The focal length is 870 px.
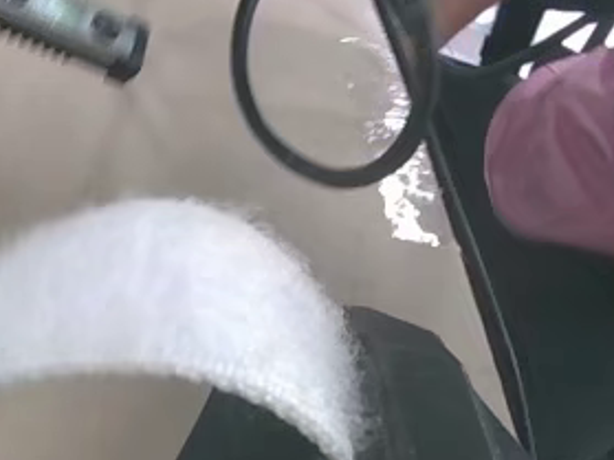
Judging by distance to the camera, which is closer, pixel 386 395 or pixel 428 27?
pixel 386 395

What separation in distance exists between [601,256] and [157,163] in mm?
709

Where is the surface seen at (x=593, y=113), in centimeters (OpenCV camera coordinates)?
(28.7, -11.6, 90.4)

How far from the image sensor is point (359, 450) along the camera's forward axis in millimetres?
66

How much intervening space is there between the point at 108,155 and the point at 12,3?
10.4cm

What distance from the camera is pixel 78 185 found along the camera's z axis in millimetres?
254

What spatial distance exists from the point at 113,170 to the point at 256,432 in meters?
0.21

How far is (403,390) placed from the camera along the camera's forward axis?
0.228 ft

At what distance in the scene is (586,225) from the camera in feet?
2.90

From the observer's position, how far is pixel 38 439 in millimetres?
198

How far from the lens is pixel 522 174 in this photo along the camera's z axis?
0.93 metres

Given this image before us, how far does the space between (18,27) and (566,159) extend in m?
0.80

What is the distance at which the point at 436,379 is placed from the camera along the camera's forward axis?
0.234ft

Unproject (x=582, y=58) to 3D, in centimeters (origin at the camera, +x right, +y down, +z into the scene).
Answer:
(29.7, -18.4, 97.8)

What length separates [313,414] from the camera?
0.218 ft
